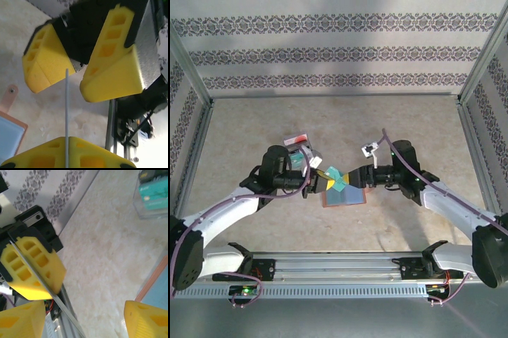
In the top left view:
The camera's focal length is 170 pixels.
the point at <138, 34> distance from lens (cm): 10
3D dist the point at <147, 23> to the point at <59, 146> (cm): 9
foreground pick, the point at <119, 0> vs the point at <55, 54>: point at <119, 0>
